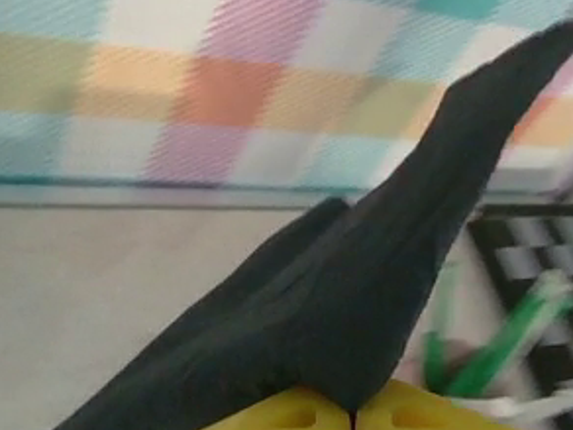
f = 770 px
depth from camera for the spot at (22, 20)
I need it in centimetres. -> 58.3 centimetres
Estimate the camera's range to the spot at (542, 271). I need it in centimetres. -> 87.3 centimetres
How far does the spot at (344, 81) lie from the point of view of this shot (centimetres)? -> 74.0 centimetres
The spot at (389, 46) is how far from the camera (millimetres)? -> 713 millimetres
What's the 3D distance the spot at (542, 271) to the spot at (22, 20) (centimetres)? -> 60.9 centimetres
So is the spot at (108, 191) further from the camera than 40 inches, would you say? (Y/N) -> N
